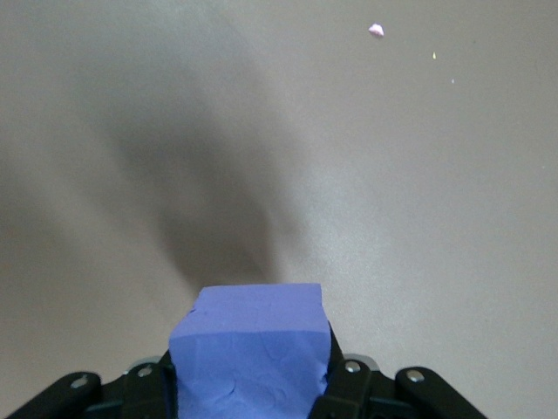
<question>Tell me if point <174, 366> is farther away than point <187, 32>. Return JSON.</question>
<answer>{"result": false}</answer>
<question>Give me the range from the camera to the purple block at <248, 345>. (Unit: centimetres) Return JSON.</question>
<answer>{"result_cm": 12.8}</answer>
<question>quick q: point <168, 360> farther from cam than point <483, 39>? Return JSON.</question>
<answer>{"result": false}</answer>
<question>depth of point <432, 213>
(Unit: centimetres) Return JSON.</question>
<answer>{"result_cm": 25.6}</answer>
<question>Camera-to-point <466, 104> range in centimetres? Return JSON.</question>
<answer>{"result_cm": 24.8}</answer>
